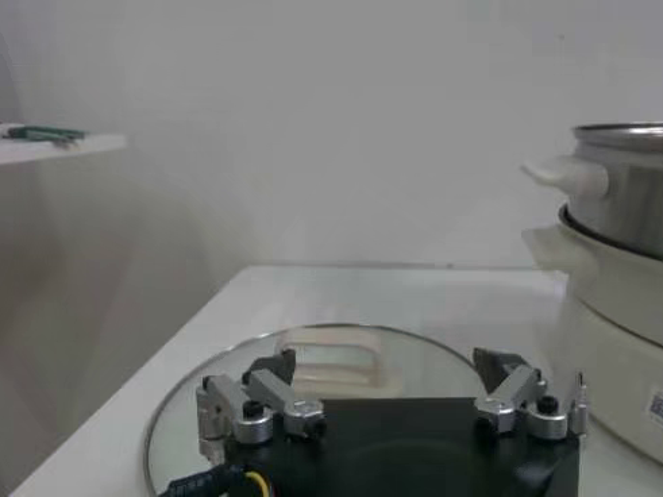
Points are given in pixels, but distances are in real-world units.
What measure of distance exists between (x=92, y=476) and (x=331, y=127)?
19.30 inches

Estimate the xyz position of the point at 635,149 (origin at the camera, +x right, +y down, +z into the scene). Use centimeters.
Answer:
(18.9, -6.2, 26.1)

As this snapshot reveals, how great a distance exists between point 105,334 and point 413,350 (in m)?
0.609

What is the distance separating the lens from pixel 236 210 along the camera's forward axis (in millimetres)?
700

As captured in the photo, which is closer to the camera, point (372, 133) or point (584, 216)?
point (584, 216)

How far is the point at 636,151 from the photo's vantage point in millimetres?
260

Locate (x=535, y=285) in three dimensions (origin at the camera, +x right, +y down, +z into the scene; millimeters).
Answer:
(284, 52, 596)

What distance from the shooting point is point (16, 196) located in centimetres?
74.6

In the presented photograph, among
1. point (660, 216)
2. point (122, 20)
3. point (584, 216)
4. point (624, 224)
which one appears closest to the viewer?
point (660, 216)

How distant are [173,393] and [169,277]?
39.0 cm

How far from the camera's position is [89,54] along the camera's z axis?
0.658 meters

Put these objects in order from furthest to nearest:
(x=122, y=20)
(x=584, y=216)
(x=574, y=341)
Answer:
1. (x=122, y=20)
2. (x=574, y=341)
3. (x=584, y=216)

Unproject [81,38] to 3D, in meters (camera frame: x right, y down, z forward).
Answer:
(-0.352, -0.297, 0.652)

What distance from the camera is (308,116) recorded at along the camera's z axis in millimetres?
639

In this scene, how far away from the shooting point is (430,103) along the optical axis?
1.990 ft

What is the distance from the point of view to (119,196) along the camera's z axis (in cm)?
72.1

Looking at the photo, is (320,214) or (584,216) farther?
(320,214)

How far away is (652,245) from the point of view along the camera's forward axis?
0.845 ft

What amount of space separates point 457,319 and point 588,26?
0.412 m

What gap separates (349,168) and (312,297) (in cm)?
20.0

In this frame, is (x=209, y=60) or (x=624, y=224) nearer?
(x=624, y=224)

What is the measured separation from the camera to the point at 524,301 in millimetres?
548

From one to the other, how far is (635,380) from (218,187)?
587 mm
